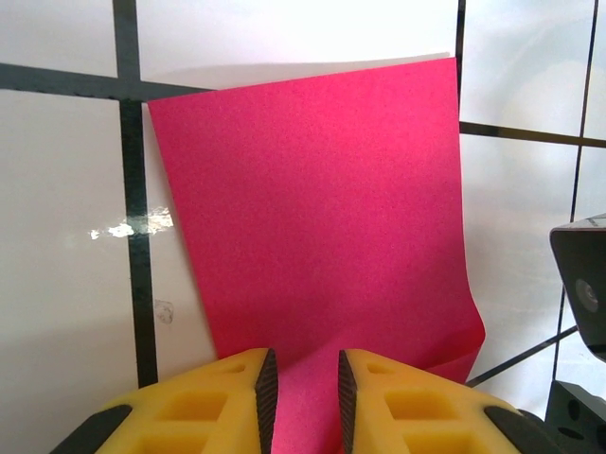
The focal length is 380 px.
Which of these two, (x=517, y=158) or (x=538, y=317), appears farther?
(x=538, y=317)

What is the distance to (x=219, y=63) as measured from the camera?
0.078m

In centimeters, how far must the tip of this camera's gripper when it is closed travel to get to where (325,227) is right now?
3.5

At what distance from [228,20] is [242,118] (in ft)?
0.066

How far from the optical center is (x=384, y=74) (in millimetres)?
103

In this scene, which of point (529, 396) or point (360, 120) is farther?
point (529, 396)

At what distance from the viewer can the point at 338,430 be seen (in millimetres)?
112

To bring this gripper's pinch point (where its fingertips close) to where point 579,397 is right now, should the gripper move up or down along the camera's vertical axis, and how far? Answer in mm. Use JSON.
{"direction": "down", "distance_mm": 23}

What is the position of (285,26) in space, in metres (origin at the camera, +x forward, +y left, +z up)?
(0.085, 0.004, 0.046)

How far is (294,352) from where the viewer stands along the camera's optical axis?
0.322 feet

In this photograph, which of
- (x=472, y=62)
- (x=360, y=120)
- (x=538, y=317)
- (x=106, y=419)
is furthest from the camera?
(x=538, y=317)

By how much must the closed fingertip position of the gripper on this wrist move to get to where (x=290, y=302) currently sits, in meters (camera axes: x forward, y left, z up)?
(0.002, 0.004, 0.016)

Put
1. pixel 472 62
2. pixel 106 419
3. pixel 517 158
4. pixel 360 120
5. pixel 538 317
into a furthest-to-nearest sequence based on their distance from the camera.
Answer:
1. pixel 538 317
2. pixel 517 158
3. pixel 472 62
4. pixel 360 120
5. pixel 106 419

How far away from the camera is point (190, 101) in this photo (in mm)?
76

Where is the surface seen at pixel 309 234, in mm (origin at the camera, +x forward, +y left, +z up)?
(96, -2, -1)

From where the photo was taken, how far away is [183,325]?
0.081 meters

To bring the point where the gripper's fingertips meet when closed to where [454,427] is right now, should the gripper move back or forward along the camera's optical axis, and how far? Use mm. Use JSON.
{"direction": "back", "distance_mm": 35}

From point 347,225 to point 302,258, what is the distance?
0.054 ft

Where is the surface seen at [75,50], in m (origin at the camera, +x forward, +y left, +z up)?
(0.064, 0.039, 0.031)

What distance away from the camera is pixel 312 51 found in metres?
0.090

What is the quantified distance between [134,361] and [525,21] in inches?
6.73

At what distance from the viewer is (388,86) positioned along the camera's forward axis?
10.4 centimetres

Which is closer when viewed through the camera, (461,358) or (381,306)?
(381,306)

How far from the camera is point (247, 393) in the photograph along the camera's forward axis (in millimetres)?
69

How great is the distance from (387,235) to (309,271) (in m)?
0.029

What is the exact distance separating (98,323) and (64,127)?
3.7cm

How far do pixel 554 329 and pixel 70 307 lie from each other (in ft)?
0.700
